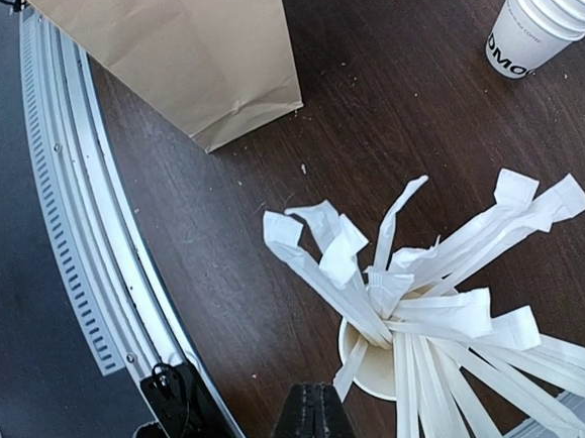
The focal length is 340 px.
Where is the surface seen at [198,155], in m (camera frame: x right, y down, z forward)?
(-0.098, -0.065, 0.344)

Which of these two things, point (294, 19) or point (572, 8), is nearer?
point (572, 8)

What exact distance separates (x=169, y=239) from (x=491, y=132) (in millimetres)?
357

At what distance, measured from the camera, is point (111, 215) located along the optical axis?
34.8 centimetres

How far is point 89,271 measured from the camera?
0.343 meters

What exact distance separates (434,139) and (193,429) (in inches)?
15.15

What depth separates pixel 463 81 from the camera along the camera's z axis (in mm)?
323

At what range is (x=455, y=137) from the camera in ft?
1.045

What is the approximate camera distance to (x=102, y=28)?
0.136m

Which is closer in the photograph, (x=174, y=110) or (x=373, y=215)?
(x=174, y=110)

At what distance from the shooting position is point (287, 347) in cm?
31.5

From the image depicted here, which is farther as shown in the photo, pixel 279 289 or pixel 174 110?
pixel 279 289

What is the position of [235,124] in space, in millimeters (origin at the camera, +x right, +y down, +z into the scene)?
(-54, -89, 312)

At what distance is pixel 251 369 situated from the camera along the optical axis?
0.316m

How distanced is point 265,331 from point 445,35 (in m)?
0.380

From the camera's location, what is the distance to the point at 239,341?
0.320 m

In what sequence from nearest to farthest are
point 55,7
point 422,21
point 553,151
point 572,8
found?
point 55,7 < point 572,8 < point 553,151 < point 422,21

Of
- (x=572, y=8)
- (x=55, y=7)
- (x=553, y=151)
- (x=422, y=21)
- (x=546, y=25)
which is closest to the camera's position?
(x=55, y=7)

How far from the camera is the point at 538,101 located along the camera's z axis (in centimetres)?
31.2

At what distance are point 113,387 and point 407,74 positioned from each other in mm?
480

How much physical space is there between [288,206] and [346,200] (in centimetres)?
5.5

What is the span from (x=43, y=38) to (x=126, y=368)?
505mm

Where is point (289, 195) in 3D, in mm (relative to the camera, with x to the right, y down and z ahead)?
(-3, -23, 330)
